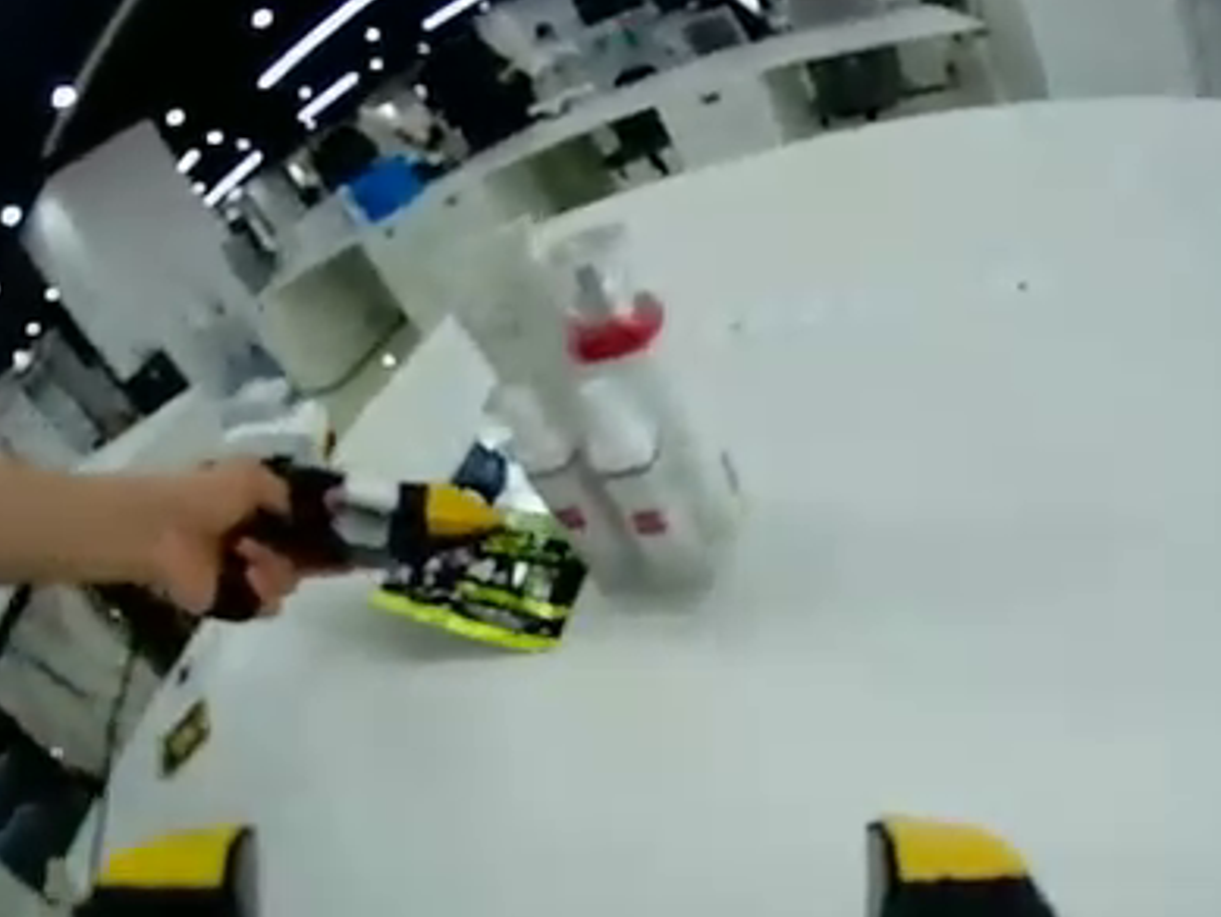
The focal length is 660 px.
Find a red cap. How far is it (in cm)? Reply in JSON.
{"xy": [607, 340], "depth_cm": 26.8}
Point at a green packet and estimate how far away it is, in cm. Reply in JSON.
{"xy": [503, 591], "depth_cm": 36.6}
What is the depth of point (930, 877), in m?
0.076
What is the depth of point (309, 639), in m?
0.462
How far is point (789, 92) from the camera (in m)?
1.934
